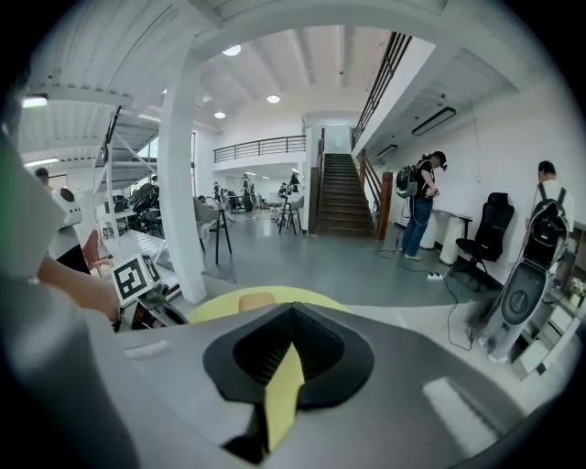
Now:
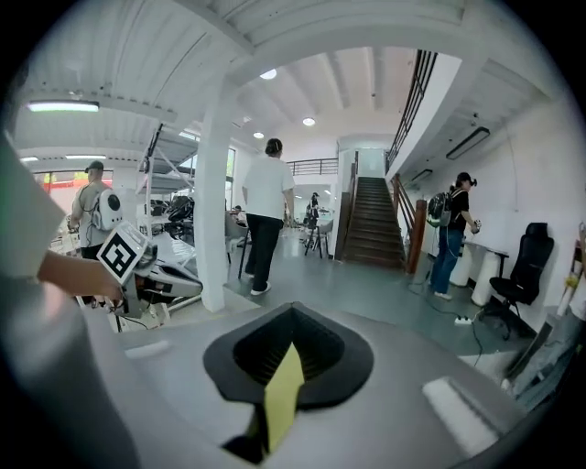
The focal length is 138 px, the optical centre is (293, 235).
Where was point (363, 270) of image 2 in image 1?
[336, 241]
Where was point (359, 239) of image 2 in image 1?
[329, 213]
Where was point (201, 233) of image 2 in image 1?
[170, 221]
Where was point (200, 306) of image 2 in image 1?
[181, 299]
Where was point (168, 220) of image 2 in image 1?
[133, 211]
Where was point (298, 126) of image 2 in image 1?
[262, 104]
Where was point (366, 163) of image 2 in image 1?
[332, 140]
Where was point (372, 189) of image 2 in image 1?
[339, 165]
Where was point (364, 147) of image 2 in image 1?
[330, 125]
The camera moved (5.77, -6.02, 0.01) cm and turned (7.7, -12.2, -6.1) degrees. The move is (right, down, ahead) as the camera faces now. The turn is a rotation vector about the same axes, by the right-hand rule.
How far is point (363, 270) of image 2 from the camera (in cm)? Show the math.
In image 1: (336, 241)
Lens distortion: small
With the camera's turn undone = (336, 241) rotated by (-7.7, 12.2, 6.1) degrees = (370, 268)
Shift in x = 370 - 363 = 7 px, too small to triangulate
Depth: about 209.9 cm
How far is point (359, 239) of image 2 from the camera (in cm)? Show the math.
In image 1: (329, 213)
Lens distortion: small
With the camera's turn undone = (329, 213) rotated by (-7.7, 12.2, 6.1) degrees = (364, 237)
Shift in x = 364 - 359 = 5 px, too small to triangulate
Depth: about 285.4 cm
